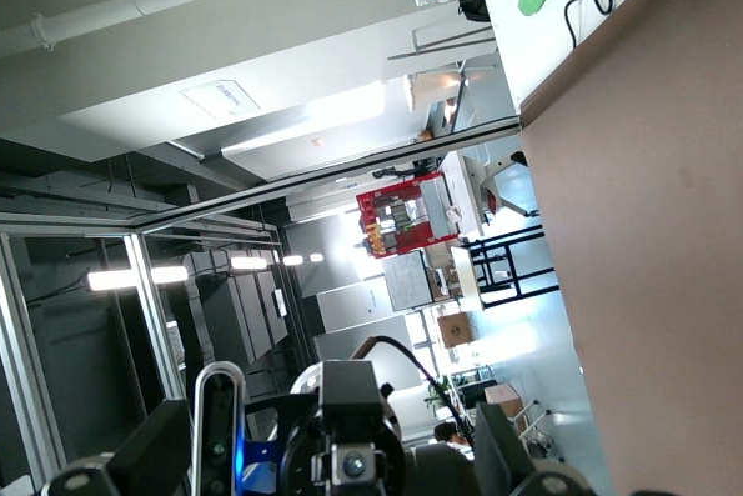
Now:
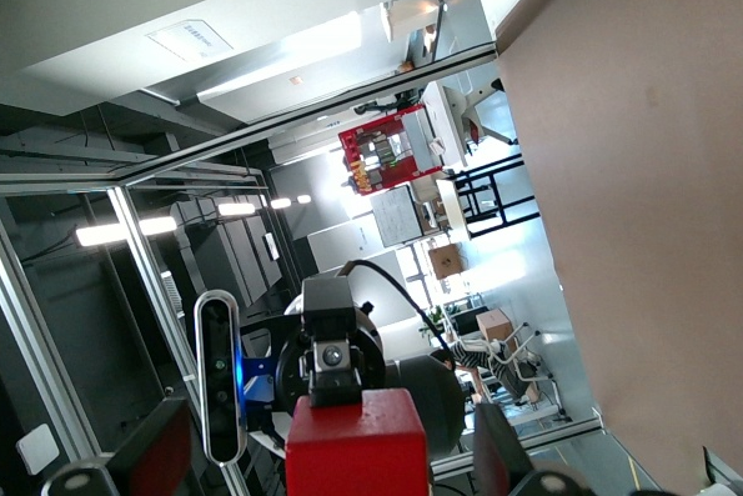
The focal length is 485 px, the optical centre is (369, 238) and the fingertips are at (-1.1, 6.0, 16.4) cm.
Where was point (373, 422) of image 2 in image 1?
out of view
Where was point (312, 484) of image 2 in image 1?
out of view
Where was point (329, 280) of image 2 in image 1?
[351, 363]
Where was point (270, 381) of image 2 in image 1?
[272, 469]
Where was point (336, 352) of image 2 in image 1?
[359, 460]
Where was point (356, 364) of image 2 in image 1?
[380, 473]
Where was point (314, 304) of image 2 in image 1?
[335, 395]
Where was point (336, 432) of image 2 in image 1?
out of view
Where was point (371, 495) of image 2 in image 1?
out of view
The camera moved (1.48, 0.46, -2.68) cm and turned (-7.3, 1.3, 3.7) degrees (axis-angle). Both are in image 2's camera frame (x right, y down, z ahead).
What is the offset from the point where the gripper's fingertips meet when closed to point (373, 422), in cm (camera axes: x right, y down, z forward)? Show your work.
In image 1: out of view, so can't triangulate
Depth ≈ 16.6 cm
Right of the camera = (x − centre x) × depth / focal length = (373 − 369) × 16.6 / 485 = 0.1 cm
Down from the camera = (y − centre y) × depth / focal length = (422 − 238) × 16.6 / 485 = 6.3 cm
From the fingertips = (right, down, depth) − fingertips = (0.1, 6.3, 16.6) − (-1.1, 6.0, 16.4) = (1.2, 0.3, 0.2) cm
Between the fingers? yes
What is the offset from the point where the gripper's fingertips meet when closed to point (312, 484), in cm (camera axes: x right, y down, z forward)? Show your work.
In image 1: out of view, so can't triangulate
Depth ≈ 15.5 cm
Right of the camera = (x − centre x) × depth / focal length = (312 − 369) × 15.5 / 485 = -1.8 cm
Down from the camera = (y − centre y) × depth / focal length = (484 − 238) × 15.5 / 485 = 7.9 cm
From the fingertips = (right, down, depth) − fingertips = (-1.8, 7.9, 15.5) − (-1.1, 6.0, 16.4) = (-0.7, 1.9, -0.9) cm
Between the fingers? no
